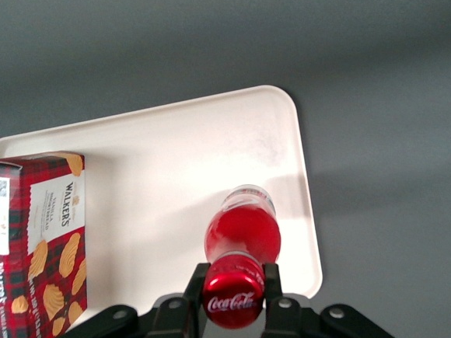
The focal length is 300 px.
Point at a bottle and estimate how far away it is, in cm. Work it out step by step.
Position in the image: (242, 233)
Edges: (206, 255), (277, 257)
Apparent size = sqrt((277 - 206)^2 + (257 - 255)^2) = 71 px
Physical size ≈ 4.1 cm
Distance from the camera = focal length * physical size / apparent size = 300 * 4.1 / 71 = 17.3 cm
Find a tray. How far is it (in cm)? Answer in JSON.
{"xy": [165, 165], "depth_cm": 35.7}
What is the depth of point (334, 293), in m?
0.377
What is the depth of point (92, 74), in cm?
34.4
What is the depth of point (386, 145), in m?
0.343
